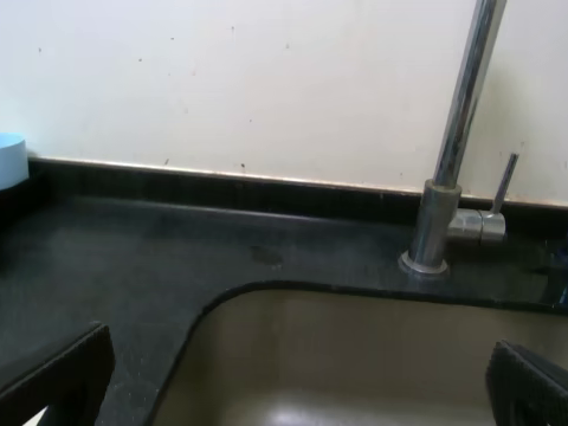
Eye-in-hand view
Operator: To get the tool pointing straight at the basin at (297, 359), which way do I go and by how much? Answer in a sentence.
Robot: The offset is 0.007 m to the left and 0.256 m down.
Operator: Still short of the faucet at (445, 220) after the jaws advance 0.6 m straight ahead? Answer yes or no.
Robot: No
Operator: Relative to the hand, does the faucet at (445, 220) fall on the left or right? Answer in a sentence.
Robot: I'd say right.
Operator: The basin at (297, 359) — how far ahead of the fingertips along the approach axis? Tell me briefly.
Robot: About 0.224 m.
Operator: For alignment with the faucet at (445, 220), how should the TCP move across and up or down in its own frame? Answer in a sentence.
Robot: The in-plane displacement from the gripper axis to the faucet at (445, 220) amounts to 0.141 m to the right and 0.112 m down.
